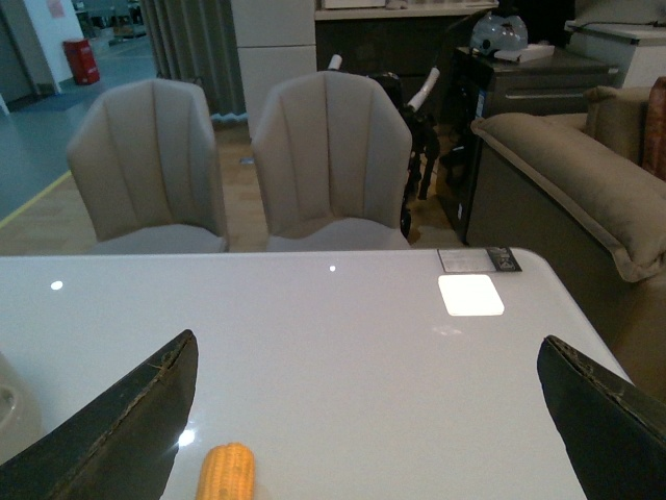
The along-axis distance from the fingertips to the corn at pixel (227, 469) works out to 0.151m.
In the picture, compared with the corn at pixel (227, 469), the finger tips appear higher.
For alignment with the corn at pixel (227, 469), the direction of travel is left.
